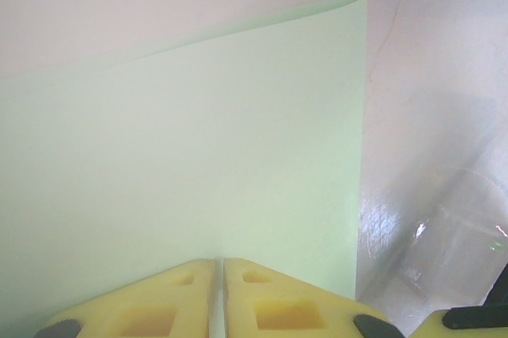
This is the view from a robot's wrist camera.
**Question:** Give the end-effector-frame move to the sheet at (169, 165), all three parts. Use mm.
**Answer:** 9 millimeters to the left, 32 millimeters up, 2 millimeters back

